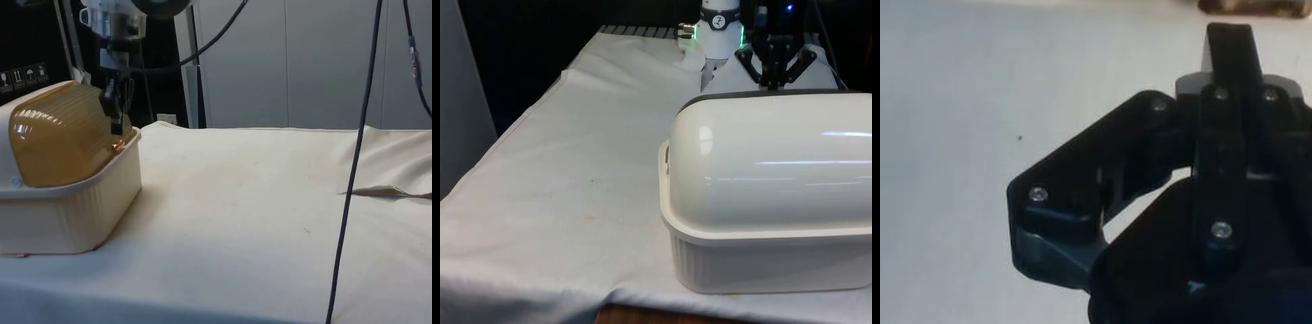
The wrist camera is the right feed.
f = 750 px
1. For this image, is the spot at (1022, 167) less than 100 cm away from the camera?
Yep
2. From the camera, how far is the spot at (997, 318), in centimetres?
55
3. How far apart are the spot at (928, 267) and the spot at (976, 149) in real space, point to point, in centimetres?
10
4. Tell me the distance from the camera to the spot at (920, 209). I need it in centimetres.
51
